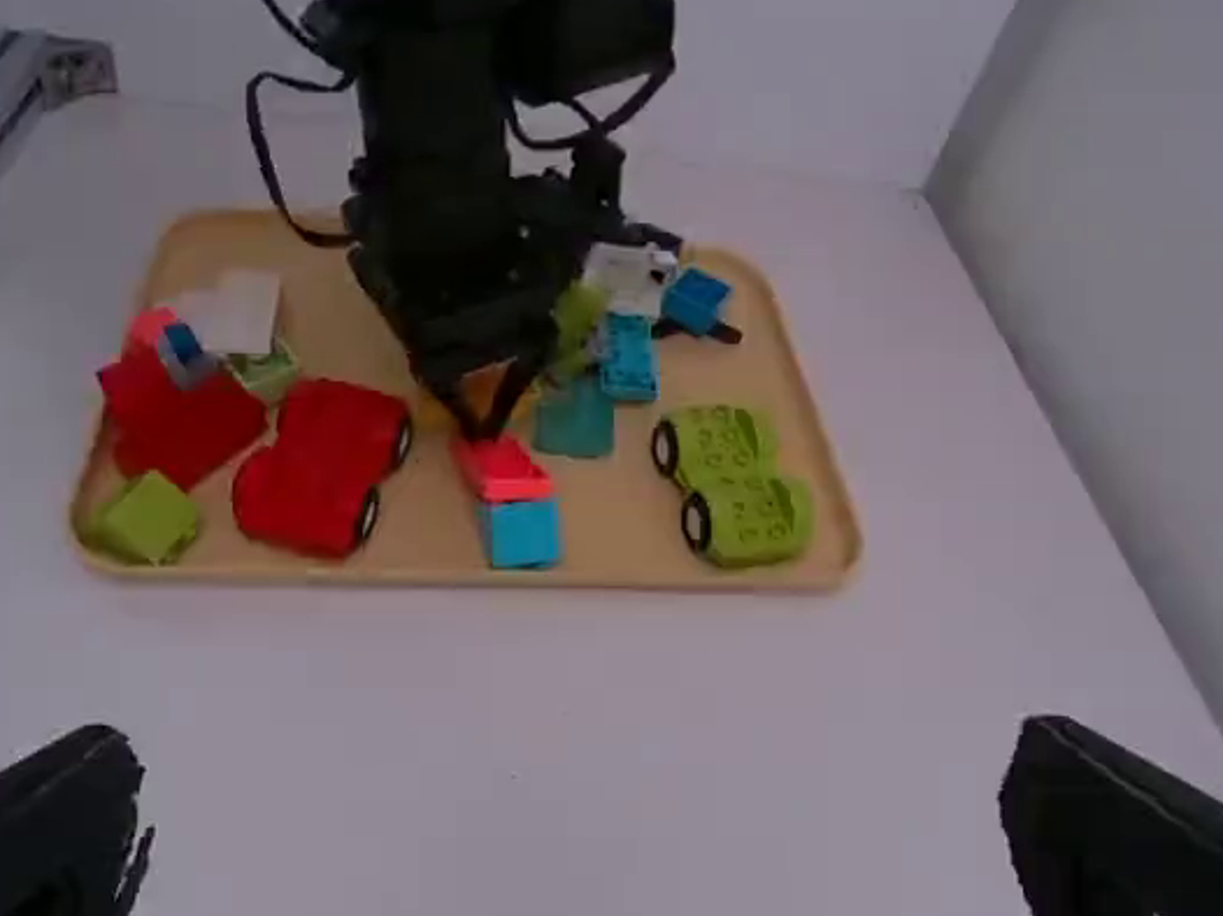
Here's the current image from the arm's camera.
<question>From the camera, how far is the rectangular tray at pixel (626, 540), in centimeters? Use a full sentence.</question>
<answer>The rectangular tray at pixel (626, 540) lies at roughly 45.2 centimeters from the camera.</answer>
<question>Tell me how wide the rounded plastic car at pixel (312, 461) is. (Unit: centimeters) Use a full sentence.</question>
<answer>The width across the rounded plastic car at pixel (312, 461) works out to 5.6 centimeters.</answer>
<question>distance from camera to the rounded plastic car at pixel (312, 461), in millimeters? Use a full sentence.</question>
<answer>The z-distance from the camera to the rounded plastic car at pixel (312, 461) is 420 millimeters.</answer>
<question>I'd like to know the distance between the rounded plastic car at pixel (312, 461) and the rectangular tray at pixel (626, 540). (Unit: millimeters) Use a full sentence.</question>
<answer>Between the rounded plastic car at pixel (312, 461) and the rectangular tray at pixel (626, 540), the distance is 155 millimeters.</answer>
